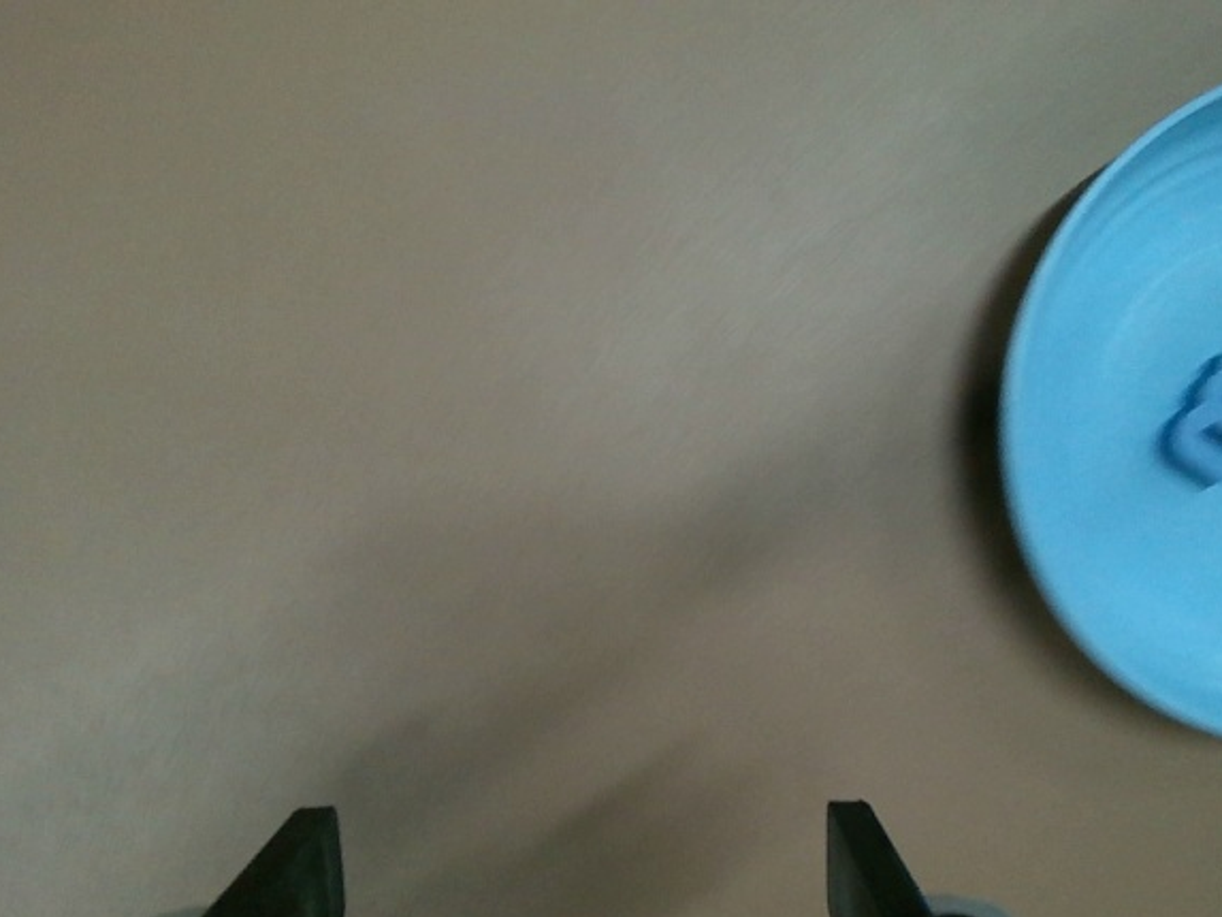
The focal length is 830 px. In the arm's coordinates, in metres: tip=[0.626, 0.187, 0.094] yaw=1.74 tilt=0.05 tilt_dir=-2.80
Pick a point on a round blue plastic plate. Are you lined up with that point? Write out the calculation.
Round blue plastic plate: at (1178, 566)
Spot straight below the gripper: (606, 683)
Gap right in the image ≈ 0.180 m
Gap up in the image ≈ 0.035 m
Image right, in the arm's axes = (cos(yaw), sin(yaw)) = (cos(1.74), sin(1.74)) = (-0.168, 0.986)
Image up, in the arm's axes = (-sin(yaw), cos(yaw)) = (-0.986, -0.168)
Move = gap right × image right + gap up × image up = 0.180 × (-0.168, 0.986) + 0.035 × (-0.986, -0.168) = (-0.065, 0.172) m
Target = tip + move = (0.626, 0.187) + (-0.065, 0.172) = (0.561, 0.359) m
Distance to move = √((-0.065)² + 0.172²) = 0.184 m
Lined up (within 0.02 m)? 0.184 ≥ 0.02, so no
